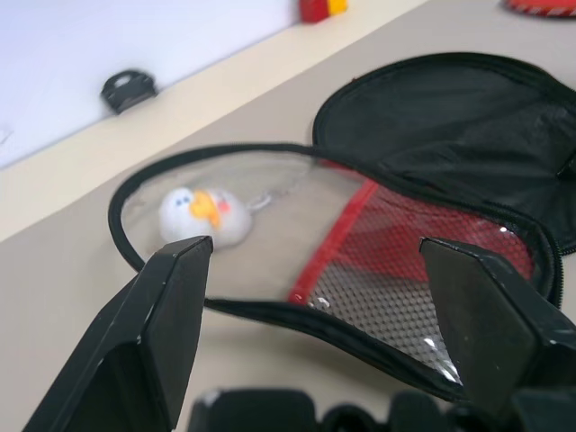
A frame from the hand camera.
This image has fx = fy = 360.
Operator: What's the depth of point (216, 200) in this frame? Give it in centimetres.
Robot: 25.6cm
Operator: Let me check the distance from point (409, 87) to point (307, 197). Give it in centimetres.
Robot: 18.4cm
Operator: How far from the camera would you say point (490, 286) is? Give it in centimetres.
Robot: 7.0cm
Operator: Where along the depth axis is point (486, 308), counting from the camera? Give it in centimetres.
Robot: 7.1cm
